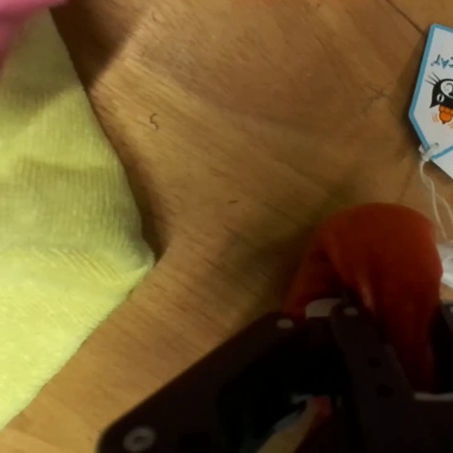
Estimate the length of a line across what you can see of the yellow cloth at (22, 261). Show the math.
Physical size: about 13.6 cm
Endpoints: (22, 36), (22, 410)
Apparent size = 410 - 36 = 374 px
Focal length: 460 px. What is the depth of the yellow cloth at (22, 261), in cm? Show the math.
Distance from the camera = focal length * physical size / apparent size = 460 * 13.6 / 374 = 16.7 cm
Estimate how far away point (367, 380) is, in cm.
9.2
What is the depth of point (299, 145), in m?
0.188
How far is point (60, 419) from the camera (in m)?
0.193
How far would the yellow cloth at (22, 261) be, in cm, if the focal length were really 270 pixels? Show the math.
Distance from the camera = focal length * physical size / apparent size = 270 * 13.6 / 374 = 9.8 cm
